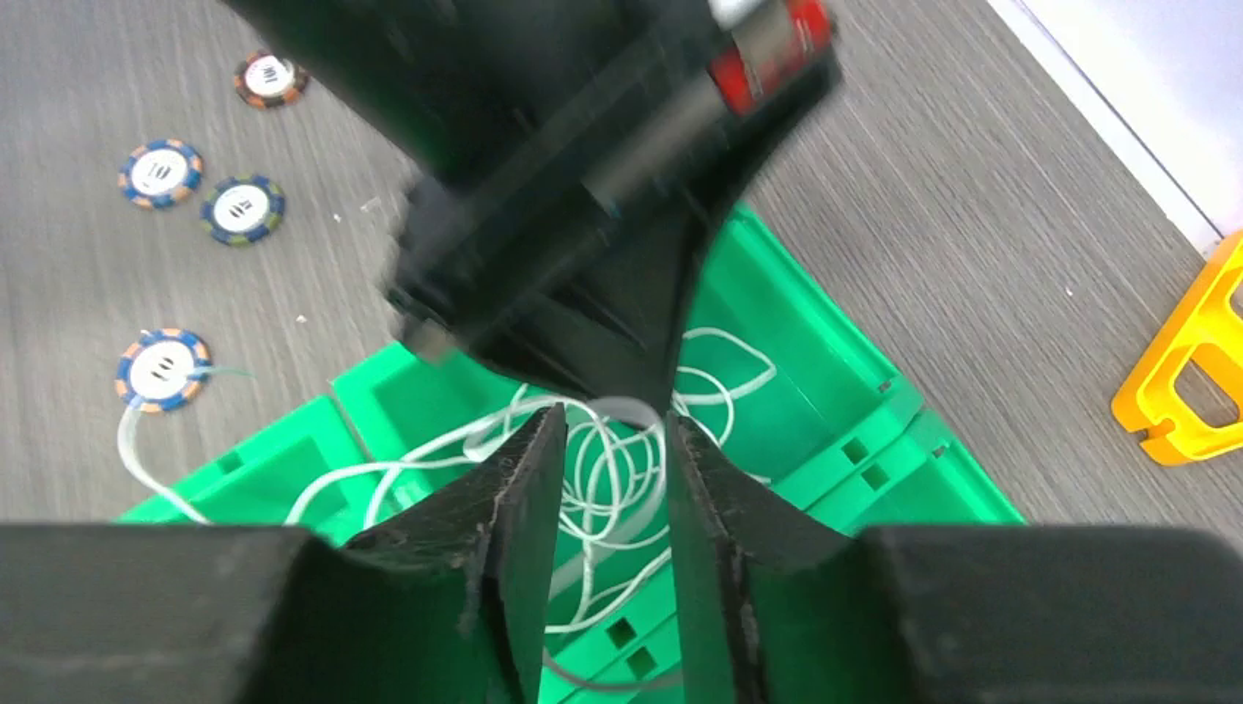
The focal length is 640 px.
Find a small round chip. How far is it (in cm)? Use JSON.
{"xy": [161, 365], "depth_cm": 28.9}
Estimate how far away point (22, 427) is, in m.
0.280
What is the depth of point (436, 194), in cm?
12.9
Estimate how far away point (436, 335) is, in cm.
12.8
